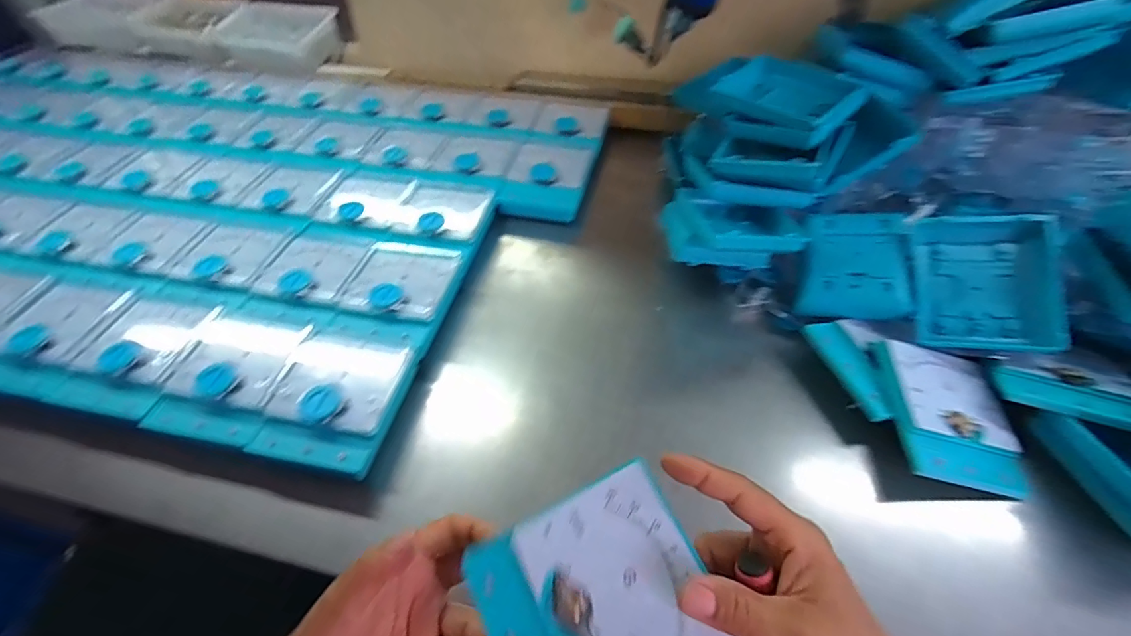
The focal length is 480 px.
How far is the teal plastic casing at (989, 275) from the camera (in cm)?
40.8
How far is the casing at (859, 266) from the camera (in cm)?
44.8
